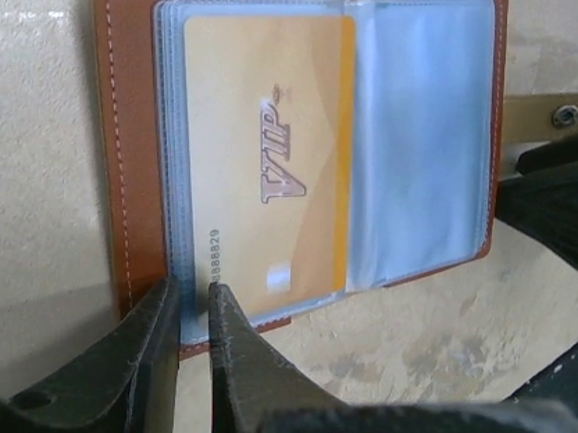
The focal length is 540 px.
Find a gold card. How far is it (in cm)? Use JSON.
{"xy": [270, 78], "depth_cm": 14.6}
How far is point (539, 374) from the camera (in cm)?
29.6
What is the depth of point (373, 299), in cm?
20.5
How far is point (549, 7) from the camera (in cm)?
23.8
